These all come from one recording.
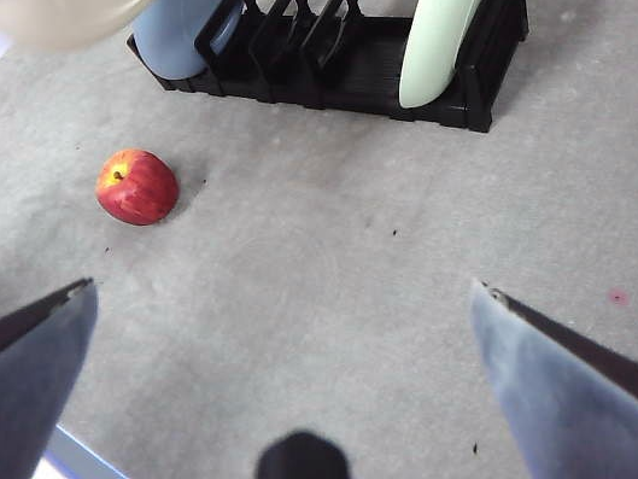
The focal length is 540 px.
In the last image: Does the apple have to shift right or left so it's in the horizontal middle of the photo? right
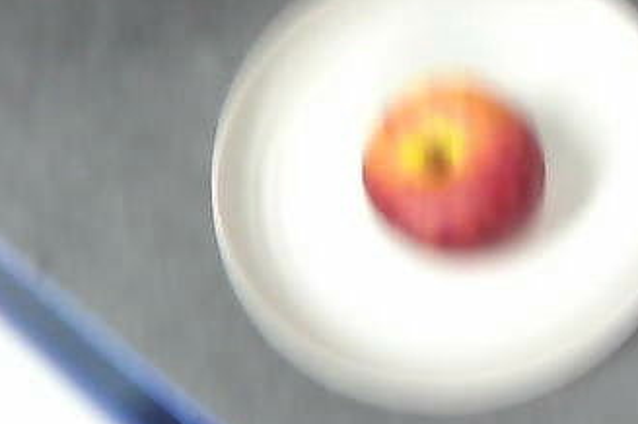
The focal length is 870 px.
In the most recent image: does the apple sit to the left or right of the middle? right
